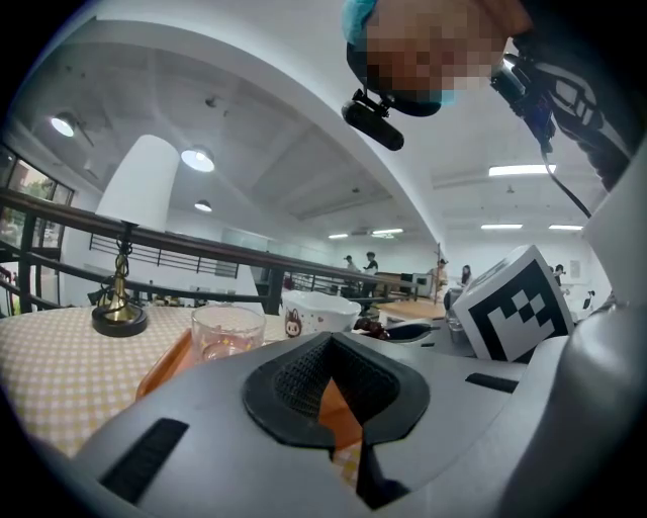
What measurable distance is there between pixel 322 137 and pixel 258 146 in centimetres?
158.5

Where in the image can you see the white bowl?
(318, 312)

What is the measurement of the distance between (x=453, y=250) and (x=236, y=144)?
24.729 ft

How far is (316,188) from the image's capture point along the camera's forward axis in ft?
14.814

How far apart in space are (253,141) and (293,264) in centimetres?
364.6

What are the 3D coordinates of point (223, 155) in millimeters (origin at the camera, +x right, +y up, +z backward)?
(-2789, 2754, -3159)

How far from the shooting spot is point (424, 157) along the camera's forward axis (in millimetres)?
2597

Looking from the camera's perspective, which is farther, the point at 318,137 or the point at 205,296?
the point at 318,137

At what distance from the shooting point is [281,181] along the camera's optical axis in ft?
14.318

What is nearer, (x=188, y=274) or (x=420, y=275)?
(x=420, y=275)

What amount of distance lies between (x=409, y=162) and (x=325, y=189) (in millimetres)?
2766

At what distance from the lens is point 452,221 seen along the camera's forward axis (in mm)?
4397

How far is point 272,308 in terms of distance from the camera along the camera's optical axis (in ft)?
2.427

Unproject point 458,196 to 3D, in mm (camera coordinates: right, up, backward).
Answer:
(3558, 1666, -3236)

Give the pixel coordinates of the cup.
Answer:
(225, 332)

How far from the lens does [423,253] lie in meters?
5.169

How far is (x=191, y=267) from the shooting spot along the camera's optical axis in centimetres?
447.0

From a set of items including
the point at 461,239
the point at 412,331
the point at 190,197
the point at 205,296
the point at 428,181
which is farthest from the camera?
the point at 461,239

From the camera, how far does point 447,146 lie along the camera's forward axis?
6.952 feet
